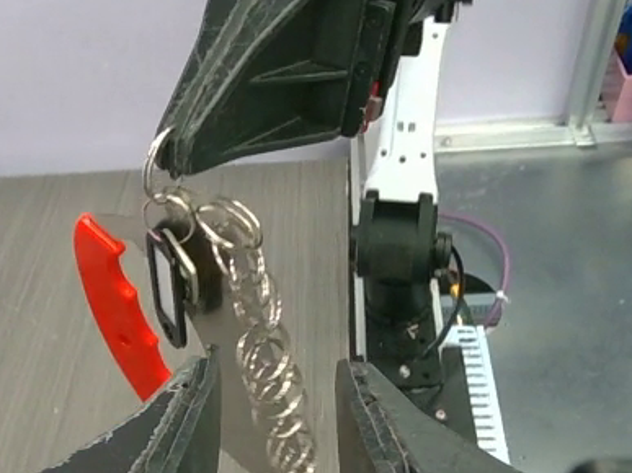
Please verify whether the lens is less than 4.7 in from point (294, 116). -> no
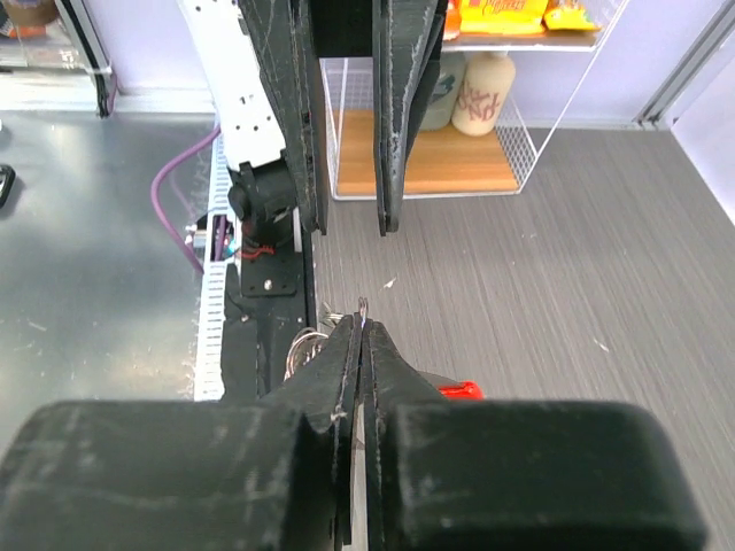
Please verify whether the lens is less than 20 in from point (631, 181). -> no
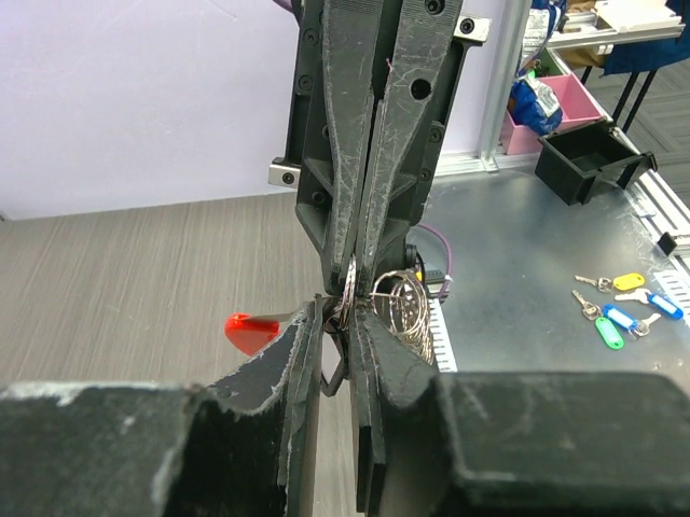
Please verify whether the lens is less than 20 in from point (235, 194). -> no
